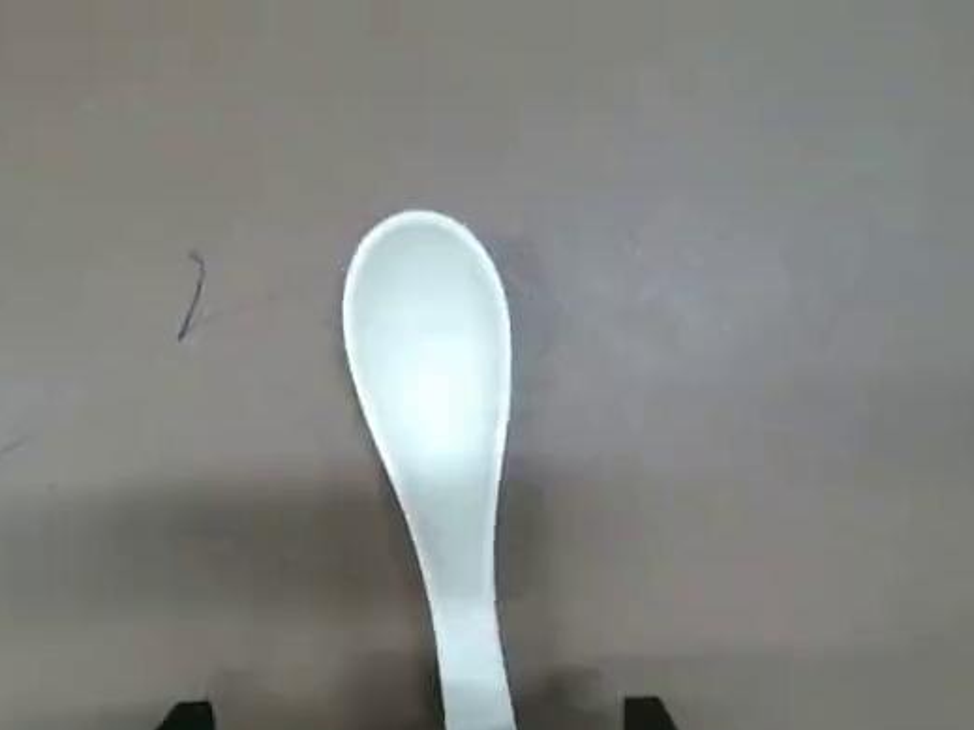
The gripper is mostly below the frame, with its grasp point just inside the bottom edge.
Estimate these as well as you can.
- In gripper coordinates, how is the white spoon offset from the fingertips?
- Left: 1 mm / up: 88 mm / forward: 9 mm.
